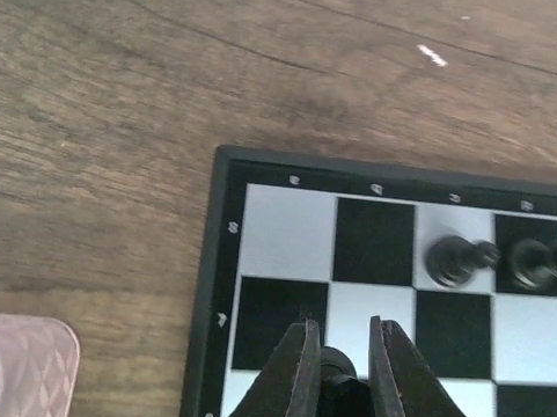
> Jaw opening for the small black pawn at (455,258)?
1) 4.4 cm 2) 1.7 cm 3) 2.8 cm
2
